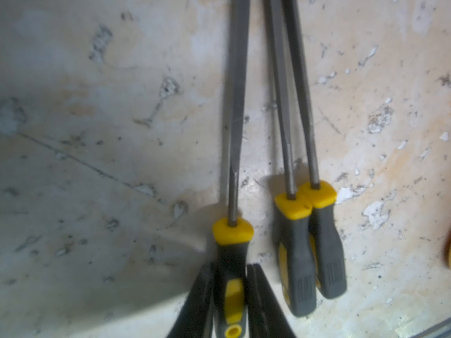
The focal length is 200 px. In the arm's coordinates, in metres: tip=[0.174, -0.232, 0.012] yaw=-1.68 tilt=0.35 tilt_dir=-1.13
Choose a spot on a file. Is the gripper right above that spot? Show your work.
File: pixel (237, 105)
Going straight down, the gripper lands at: (234, 273)
Gap right in the picture ≈ 0.001 m
Gap up in the picture ≈ 0.073 m
Picture right, in the arm's axes = (cos(yaw), sin(yaw)) = (cos(-1.68), sin(-1.68)) = (-0.109, -0.994)
Picture up, in the arm's axes = (-sin(yaw), cos(yaw)) = (0.994, -0.109)
Move = gap right × picture right + gap up × picture up = 0.001 × (-0.109, -0.994) + 0.073 × (0.994, -0.109) = (0.072, -0.009) m
Goal = tip + move = (0.174, -0.232) + (0.072, -0.009) = (0.246, -0.241) m
Distance to move = √(0.072² + (-0.009)²) = 0.073 m
Lined up (within 0.02 m)? 0.073 ≥ 0.02, so no
